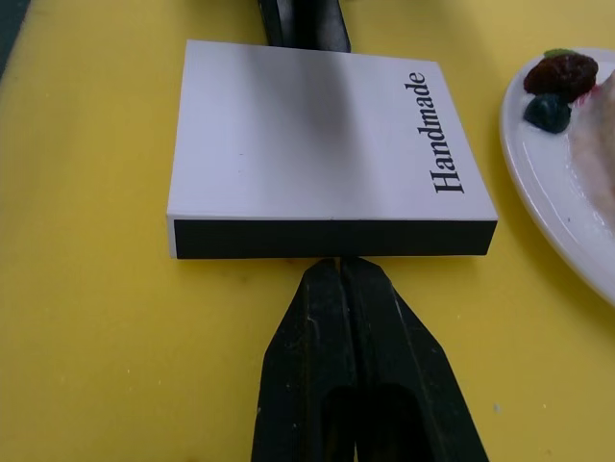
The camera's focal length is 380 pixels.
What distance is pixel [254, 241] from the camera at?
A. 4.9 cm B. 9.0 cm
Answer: B
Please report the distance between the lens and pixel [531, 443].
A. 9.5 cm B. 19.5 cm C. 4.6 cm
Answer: A
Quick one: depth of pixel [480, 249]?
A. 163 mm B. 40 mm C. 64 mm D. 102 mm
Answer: D
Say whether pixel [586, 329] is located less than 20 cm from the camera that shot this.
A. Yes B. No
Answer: A
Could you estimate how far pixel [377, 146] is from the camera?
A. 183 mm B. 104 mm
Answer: B
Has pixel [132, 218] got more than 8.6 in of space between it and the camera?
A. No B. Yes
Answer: A
